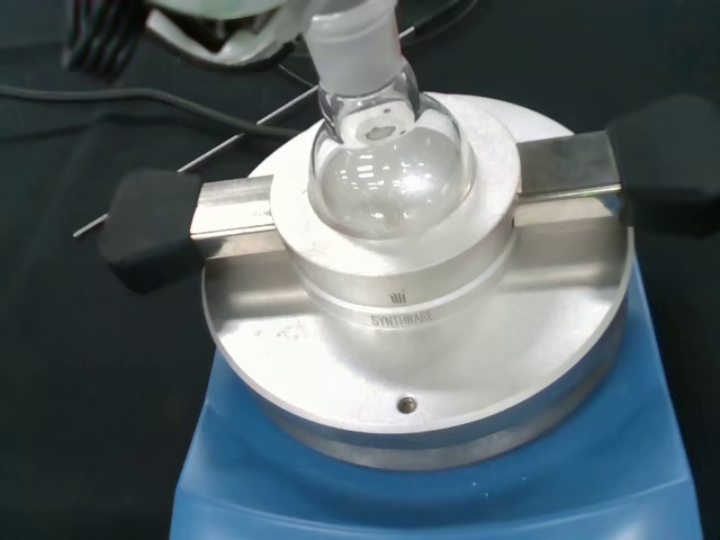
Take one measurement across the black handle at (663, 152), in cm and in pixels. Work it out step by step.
Physical size ≈ 4.2 cm
Edge pixels: (663, 100), (663, 232)
Size in pixels = 232 - 100 = 132 px
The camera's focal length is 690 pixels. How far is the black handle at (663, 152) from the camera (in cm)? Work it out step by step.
Distance from the camera = focal length × physical size / size in pixels = 690 × 4.2 / 132 = 22.0 cm
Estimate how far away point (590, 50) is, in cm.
41.4
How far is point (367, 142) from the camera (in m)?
0.197
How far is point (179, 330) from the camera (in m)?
0.339
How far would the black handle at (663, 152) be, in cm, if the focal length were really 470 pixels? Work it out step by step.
Distance from the camera = focal length × physical size / size in pixels = 470 × 4.2 / 132 = 15.0 cm
